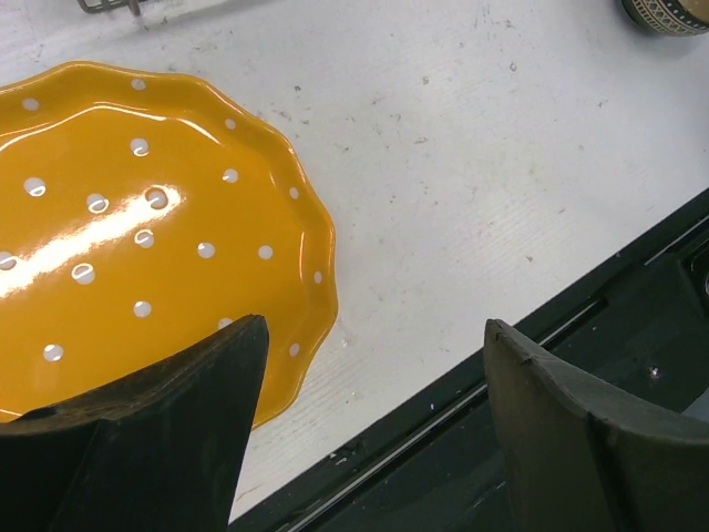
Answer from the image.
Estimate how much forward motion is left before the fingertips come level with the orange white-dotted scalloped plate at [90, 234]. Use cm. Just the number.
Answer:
7.4
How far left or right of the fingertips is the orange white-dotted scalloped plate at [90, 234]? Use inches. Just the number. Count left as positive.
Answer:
5.5
